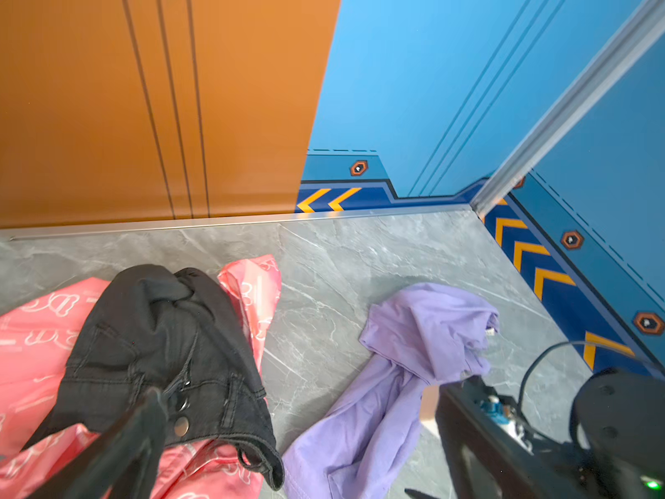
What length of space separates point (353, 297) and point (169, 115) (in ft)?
1.49

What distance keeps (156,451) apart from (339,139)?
567 mm

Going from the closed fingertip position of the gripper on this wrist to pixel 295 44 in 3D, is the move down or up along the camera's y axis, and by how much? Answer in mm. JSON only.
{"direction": "up", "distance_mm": 337}

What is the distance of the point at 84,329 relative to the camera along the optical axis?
1.129ft

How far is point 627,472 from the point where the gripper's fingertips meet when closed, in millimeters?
205

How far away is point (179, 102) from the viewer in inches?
16.29

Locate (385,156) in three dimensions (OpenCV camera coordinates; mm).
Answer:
(119, -200, 654)

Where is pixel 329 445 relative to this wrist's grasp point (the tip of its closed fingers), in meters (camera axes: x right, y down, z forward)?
(0.003, 0.222, 0.324)

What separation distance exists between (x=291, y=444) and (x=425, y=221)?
597 millimetres

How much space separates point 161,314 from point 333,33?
446mm

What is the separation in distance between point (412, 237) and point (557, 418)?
42.3 cm

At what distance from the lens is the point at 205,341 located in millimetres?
336

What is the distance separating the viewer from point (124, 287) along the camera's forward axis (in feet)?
1.12

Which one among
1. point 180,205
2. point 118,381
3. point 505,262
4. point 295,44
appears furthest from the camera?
point 505,262

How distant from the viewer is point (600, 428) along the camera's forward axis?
0.627 ft

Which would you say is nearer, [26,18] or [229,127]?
[26,18]

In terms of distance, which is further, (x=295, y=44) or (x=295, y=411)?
(x=295, y=411)

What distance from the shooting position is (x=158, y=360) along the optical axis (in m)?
0.32

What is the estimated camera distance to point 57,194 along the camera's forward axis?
0.46 metres

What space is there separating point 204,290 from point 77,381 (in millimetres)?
175

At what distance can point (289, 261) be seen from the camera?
58.9cm

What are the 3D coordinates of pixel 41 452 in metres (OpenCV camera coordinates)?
(-0.284, 0.185, 0.249)

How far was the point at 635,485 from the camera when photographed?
17.7 centimetres

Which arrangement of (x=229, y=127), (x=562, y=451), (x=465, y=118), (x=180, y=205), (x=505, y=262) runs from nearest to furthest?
(x=562, y=451)
(x=229, y=127)
(x=180, y=205)
(x=465, y=118)
(x=505, y=262)

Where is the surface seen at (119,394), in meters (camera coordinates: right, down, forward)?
(-0.251, 0.159, 0.308)

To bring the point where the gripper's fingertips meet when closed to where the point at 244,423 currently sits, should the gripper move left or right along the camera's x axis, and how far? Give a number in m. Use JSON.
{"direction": "left", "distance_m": 0.084}

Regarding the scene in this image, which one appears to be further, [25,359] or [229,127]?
[229,127]
